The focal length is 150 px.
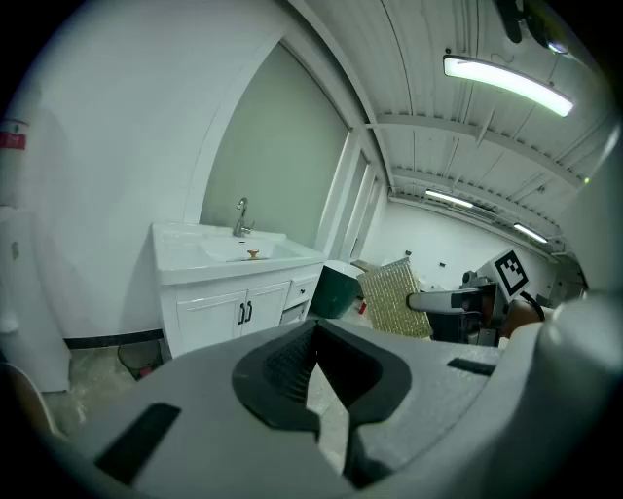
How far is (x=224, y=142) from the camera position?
80.0 centimetres

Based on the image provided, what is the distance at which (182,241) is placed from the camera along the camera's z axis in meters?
0.57

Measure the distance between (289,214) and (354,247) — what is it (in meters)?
2.51

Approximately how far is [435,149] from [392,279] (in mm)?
3261

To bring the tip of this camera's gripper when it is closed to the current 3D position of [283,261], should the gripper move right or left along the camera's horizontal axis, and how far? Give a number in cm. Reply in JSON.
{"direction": "left", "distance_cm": 15.2}

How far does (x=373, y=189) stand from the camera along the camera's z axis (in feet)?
11.58

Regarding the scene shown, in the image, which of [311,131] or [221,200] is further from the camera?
[311,131]

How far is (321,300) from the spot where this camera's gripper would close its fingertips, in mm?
1627

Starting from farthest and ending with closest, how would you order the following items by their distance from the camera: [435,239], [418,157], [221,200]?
1. [435,239]
2. [418,157]
3. [221,200]

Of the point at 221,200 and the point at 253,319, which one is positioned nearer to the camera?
the point at 253,319

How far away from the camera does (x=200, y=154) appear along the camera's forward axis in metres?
0.61

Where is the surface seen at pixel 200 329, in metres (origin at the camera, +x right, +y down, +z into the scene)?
(-0.449, 0.324, 0.459)

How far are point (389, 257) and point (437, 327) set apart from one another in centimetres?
516.2

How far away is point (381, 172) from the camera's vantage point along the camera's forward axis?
313.1 cm

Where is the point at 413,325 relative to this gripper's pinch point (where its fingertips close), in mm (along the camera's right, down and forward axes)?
(139, 58, 67)

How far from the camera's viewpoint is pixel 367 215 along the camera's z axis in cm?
361.9

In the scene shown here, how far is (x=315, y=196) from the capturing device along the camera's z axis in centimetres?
187.0

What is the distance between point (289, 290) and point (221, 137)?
1.02 meters

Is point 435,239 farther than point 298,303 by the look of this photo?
Yes

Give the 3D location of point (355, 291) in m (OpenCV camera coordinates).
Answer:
(0.481, 0.481, 1.570)

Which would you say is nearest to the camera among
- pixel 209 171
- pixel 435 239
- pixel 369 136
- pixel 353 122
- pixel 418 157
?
pixel 209 171

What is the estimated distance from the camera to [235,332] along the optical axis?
0.62 metres

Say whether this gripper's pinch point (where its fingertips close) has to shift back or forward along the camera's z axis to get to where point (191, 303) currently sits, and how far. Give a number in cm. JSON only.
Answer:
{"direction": "forward", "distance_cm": 30.1}

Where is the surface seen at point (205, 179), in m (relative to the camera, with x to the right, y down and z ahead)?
(-0.615, -0.399, 0.693)

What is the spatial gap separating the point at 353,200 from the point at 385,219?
254.0 cm

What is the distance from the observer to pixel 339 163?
202.9 cm

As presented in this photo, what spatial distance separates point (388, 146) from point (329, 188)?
178.7 cm
